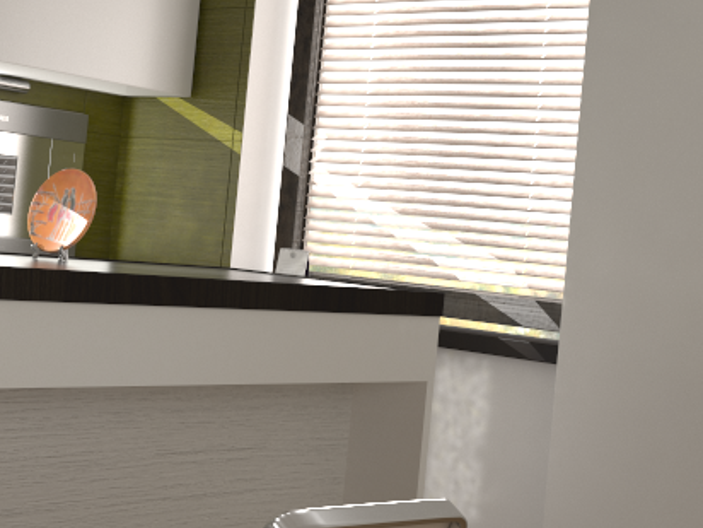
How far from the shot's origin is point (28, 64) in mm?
4241

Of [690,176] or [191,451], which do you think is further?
[690,176]

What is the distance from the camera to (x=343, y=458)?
3.44 metres

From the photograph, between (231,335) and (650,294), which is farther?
(650,294)

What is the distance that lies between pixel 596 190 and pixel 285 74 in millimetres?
1382

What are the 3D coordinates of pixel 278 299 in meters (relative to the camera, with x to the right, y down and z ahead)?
(-0.14, 0.07, 2.92)

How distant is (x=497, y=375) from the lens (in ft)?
13.1

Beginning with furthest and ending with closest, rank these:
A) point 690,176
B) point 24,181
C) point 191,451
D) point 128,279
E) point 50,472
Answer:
point 24,181 > point 690,176 > point 191,451 > point 50,472 > point 128,279

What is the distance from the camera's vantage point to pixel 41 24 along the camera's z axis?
14.0ft

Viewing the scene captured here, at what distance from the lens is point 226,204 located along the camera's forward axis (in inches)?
183

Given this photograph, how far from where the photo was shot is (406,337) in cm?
325

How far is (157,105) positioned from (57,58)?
1.93 ft

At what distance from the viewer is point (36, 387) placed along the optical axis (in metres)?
2.49

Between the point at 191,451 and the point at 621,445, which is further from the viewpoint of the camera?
the point at 621,445

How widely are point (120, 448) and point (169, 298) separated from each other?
0.39 metres

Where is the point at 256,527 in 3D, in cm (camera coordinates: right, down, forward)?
(-20, 56, 324)

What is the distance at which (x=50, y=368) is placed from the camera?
2.51 metres

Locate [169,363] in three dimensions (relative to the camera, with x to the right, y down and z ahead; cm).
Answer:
(-33, 18, 271)

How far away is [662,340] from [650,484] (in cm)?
33

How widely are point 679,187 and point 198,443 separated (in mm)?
1294

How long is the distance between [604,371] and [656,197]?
435 mm

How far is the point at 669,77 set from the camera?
358 centimetres

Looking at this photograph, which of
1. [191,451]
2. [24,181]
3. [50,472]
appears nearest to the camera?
[50,472]
